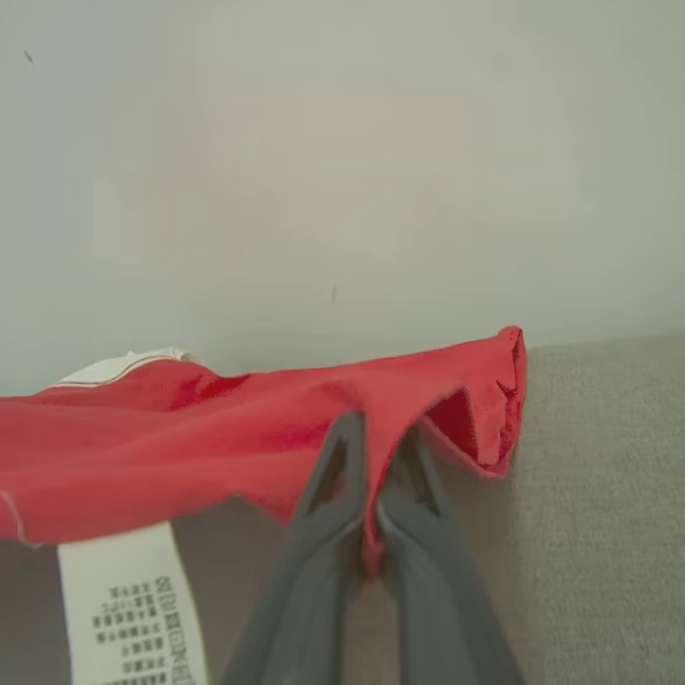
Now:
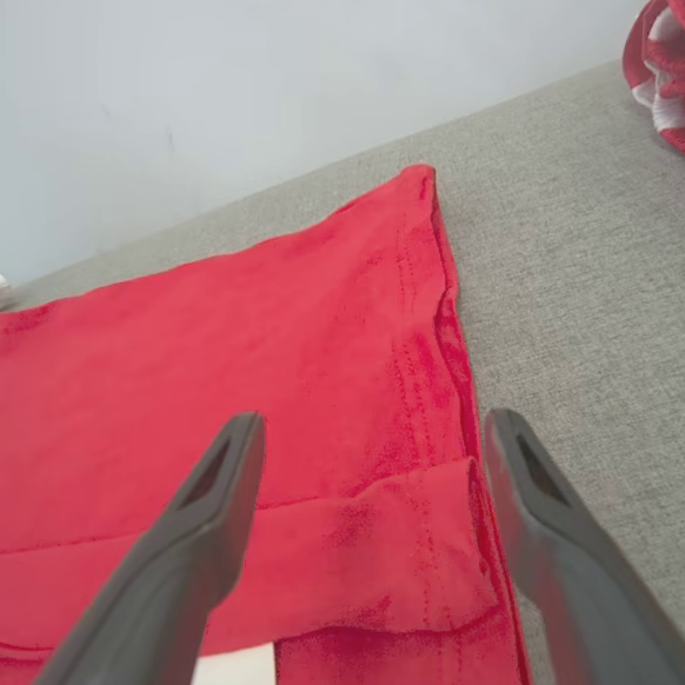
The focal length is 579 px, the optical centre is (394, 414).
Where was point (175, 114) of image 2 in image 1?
[349, 278]
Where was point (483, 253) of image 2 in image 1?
[635, 506]
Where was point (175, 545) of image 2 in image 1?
on the gripper
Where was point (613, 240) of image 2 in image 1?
out of view
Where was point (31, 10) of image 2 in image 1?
[256, 179]
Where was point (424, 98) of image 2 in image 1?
[572, 305]
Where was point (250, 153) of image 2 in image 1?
[403, 320]
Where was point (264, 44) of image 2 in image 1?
[441, 238]
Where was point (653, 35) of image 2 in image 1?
out of view
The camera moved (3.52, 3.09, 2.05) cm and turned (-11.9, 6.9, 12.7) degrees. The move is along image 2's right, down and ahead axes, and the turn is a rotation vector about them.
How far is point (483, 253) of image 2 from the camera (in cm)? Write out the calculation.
In image 1: (635, 506)
Lens distortion: small
Corrected for the turn = (635, 506) rotated by (11.9, -6.9, -12.7) degrees = (557, 339)
Shift in y = 339 - 253 = 86 px
Pixels from centre = 339 - 414 = -75 px
Depth = (focal length * move down - pixels from centre * move ahead) / shift = (579 * 3.09 - (-75) * 2.05) / 86 = (1789.11 - (-153.75)) / 86 = 1942.86 / 86 = 22.6 cm
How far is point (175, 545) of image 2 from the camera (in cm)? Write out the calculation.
In image 1: it moves with the camera, so can't triangulate
Depth by eye ~ 8.0 cm
